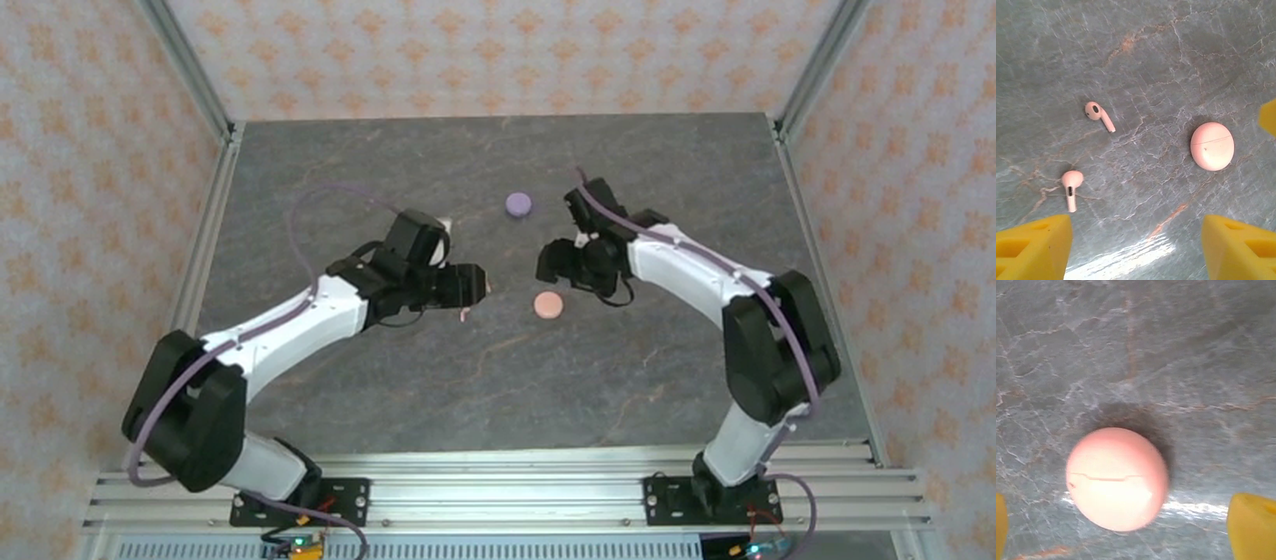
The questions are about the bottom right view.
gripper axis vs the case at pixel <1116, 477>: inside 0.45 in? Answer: No
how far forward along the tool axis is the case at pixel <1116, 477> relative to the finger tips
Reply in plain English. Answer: The remaining forward travel before the fingers are even with the case at pixel <1116, 477> is 1.6 in.
